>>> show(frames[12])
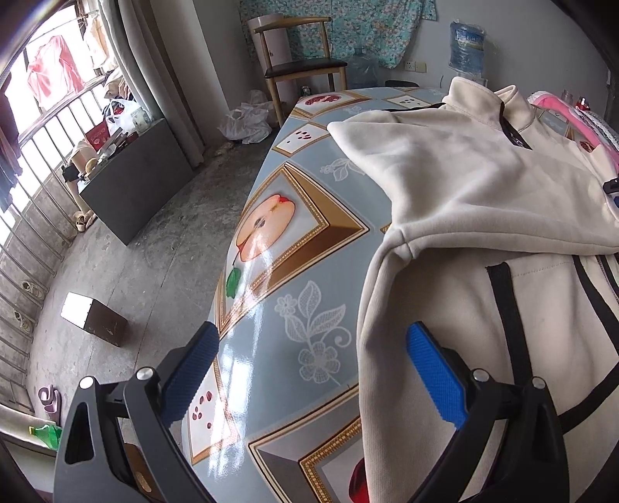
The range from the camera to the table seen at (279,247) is 17 centimeters.
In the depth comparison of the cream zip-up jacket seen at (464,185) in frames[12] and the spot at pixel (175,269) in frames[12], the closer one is the cream zip-up jacket seen at (464,185) in frames[12].
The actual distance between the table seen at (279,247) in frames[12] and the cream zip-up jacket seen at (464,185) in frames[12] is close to 15 centimeters.
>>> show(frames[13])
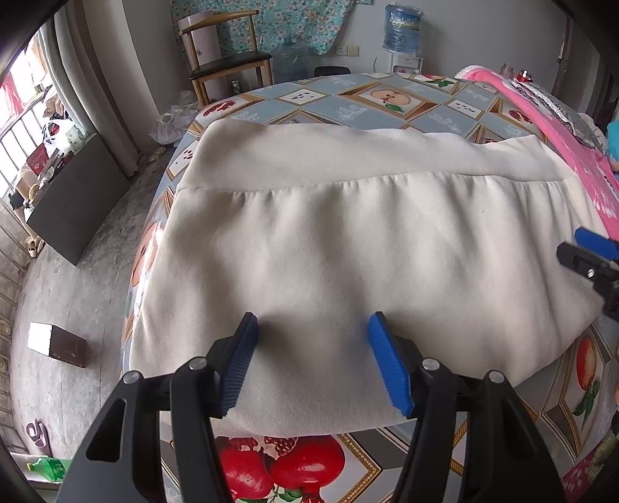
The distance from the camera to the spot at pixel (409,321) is 11 centimeters.
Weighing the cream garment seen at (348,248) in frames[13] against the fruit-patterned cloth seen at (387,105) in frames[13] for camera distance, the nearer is the cream garment.
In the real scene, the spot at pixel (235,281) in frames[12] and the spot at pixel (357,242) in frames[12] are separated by 9 centimeters, point to point.
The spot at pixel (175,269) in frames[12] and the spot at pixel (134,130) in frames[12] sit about 74 centimeters from each other.
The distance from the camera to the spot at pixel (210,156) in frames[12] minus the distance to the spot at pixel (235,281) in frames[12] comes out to 110 centimeters.
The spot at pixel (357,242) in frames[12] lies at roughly 15 centimeters from the camera.
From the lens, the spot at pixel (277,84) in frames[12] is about 127 centimeters away.
